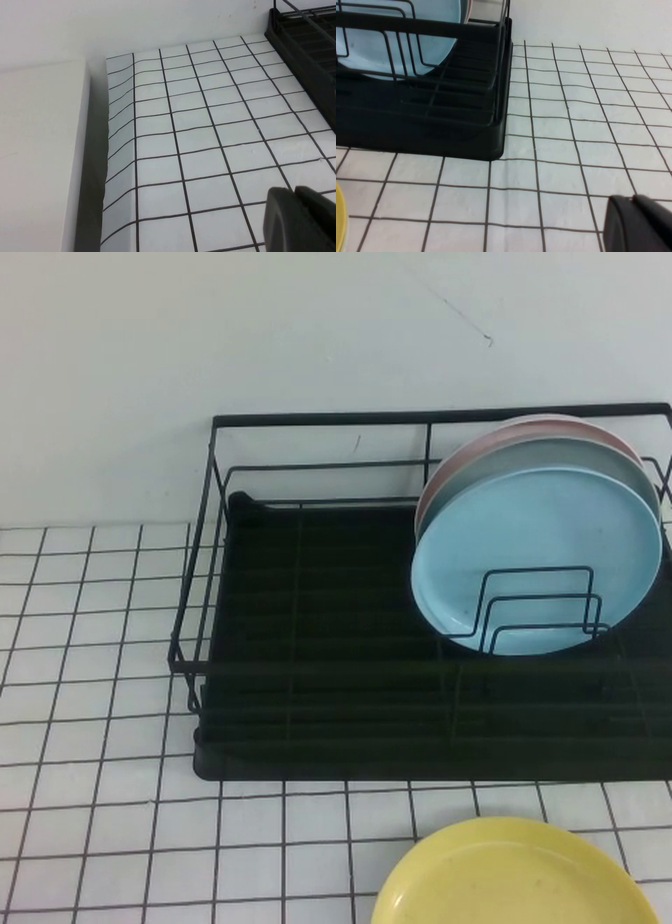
What's the distance to the point at 306,201 from the camera position? Give it in metres.
=> 0.101
Please tell me the depth of the point at 310,243 as seen from the camera. Give it in metres.
=> 0.078
Is it more than 0.16 m from the camera to the point at 291,218?
=> No
How far into the scene is the point at 297,212, counting from the camera? Give it in metres.
=> 0.093
distance the point at 310,243 and the point at 291,218
Give it in metres.
=> 0.012
Determine the distance from the point at 306,201 to the point at 297,212. Give it in metres.
=> 0.011
